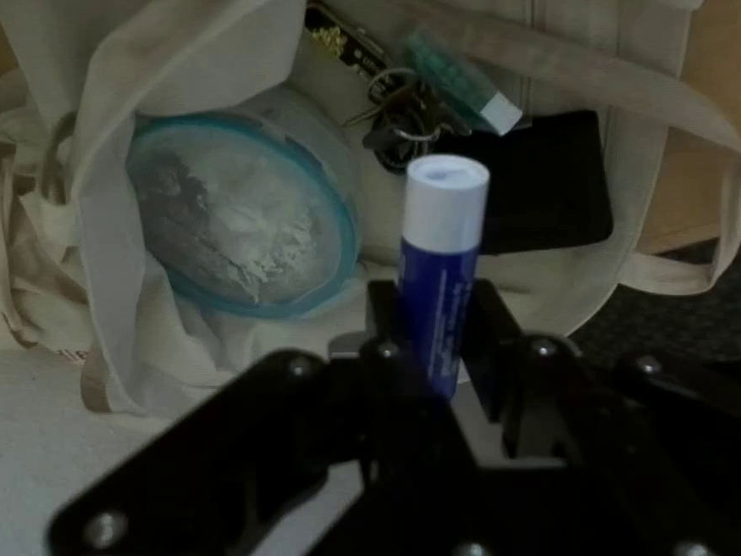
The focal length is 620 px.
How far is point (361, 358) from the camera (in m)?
0.12
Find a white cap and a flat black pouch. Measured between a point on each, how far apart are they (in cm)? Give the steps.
White cap: pixel (445, 208), depth ~ 13.8 cm
Flat black pouch: pixel (552, 188), depth ~ 36.7 cm
Offset across the image ~ 11.4 cm
Depth offset = 36.7 - 13.8 = 22.9 cm
Total distance = sqrt(offset across the image**2 + depth offset**2) = sqrt(11.4**2 + 22.9**2) = 25.6 cm
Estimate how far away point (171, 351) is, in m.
0.41
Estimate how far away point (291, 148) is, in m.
0.33
